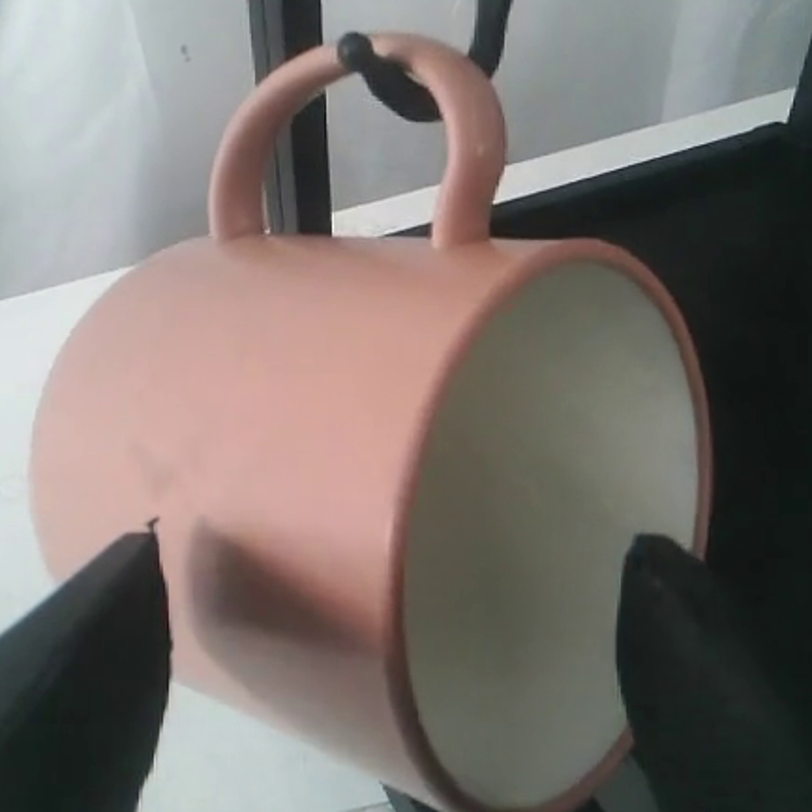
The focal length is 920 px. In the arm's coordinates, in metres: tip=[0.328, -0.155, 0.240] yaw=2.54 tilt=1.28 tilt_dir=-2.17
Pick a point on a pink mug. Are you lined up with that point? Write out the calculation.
Pink mug: pixel (278, 432)
Where the gripper would land if lowered straight down: (398, 598)
Error right in the image ≈ -0.016 m
Error up in the image ≈ 0.013 m
Image right, in the arm's axes = (cos(yaw), sin(yaw)) = (cos(2.54), sin(2.54)) = (-0.824, 0.566)
Image up, in the arm's axes = (-sin(yaw), cos(yaw)) = (-0.566, -0.824)
Move = error right · image right + error up · image up = -0.016 · (-0.824, 0.566) + 0.013 · (-0.566, -0.824) = (0.006, -0.020) m
Goal = tip + move = (0.328, -0.155) + (0.006, -0.020) = (0.334, -0.175) m
Length of the move = √(0.006² + (-0.020)²) = 0.021 m
Lined up (within 0.02 m)? 0.021 ≥ 0.02, so no
